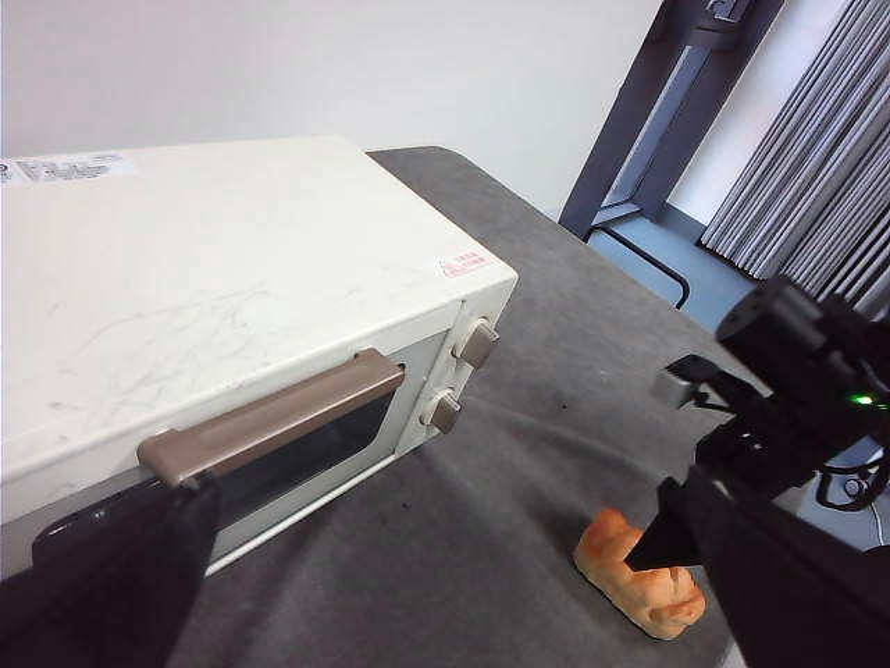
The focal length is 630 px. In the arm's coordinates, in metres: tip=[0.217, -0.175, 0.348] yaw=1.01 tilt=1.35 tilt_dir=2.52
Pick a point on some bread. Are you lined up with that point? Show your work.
Bread: at (636, 578)
Going straight down, the gripper lands: below the image
Gap right in the image ~ 0.226 m
Gap up in the image ~ 0.221 m
Image right, in the arm's axes = (cos(yaw), sin(yaw)) = (cos(1.01), sin(1.01)) = (0.532, 0.847)
Image up, in the arm's axes = (-sin(yaw), cos(yaw)) = (-0.847, 0.532)
Move = gap right * image right + gap up * image up = 0.226 * (0.532, 0.847) + 0.221 * (-0.847, 0.532) = (-0.067, 0.309) m
New position = tip + move = (0.217, -0.175) + (-0.067, 0.309) = (0.150, 0.134) m
Distance to move = sqrt((-0.067)**2 + 0.309**2) = 0.316 m
Lined up (within 0.02 m)? 0.316 >= 0.02, so no
